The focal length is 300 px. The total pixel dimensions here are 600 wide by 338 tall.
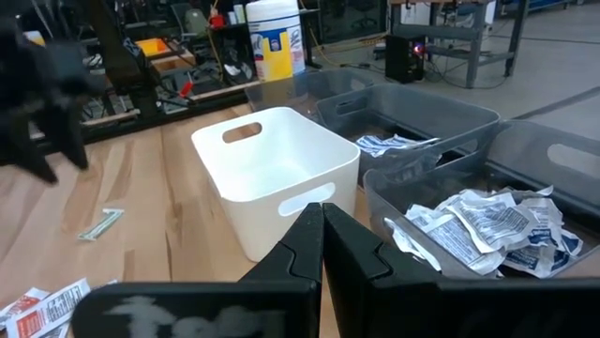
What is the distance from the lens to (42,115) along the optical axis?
317mm

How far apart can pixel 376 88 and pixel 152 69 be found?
1.525ft

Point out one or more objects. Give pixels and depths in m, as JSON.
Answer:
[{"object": "white bin", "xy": [272, 169], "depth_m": 0.432}]

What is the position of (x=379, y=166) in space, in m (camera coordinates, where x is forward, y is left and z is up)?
(0.286, -0.076, 0.000)

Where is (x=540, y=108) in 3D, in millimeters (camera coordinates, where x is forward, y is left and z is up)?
(2693, -2167, 520)

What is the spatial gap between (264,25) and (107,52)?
0.30 m

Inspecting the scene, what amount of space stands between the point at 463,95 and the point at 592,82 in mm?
1232

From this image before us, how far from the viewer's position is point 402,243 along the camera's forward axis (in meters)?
0.21

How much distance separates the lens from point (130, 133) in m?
0.65

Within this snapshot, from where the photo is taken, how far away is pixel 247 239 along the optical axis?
0.892ft

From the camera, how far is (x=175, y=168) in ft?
1.58

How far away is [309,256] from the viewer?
6.7 centimetres

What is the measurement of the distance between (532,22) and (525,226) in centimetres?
665.3

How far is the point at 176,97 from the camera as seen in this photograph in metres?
0.74

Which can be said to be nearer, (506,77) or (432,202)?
(432,202)

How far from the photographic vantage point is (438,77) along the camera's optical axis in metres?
3.71

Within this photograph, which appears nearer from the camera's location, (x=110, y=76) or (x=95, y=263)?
(x=95, y=263)

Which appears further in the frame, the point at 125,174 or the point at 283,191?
the point at 125,174
